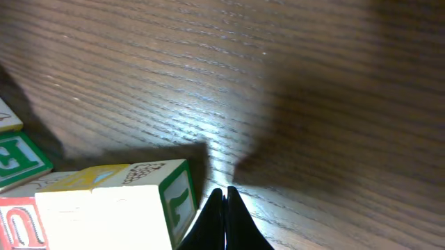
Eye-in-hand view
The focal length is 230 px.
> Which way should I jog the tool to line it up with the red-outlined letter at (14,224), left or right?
My answer: left.
